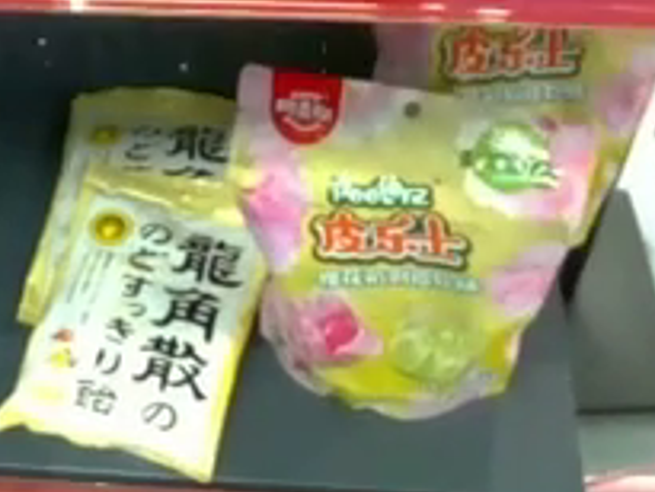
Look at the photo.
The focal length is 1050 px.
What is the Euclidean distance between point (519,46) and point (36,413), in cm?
34.1 cm

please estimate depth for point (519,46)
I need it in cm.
58.8 cm

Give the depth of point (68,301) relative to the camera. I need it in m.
0.620 m

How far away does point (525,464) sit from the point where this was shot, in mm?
612 mm

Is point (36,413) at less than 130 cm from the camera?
Yes

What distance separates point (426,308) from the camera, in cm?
55.5 cm

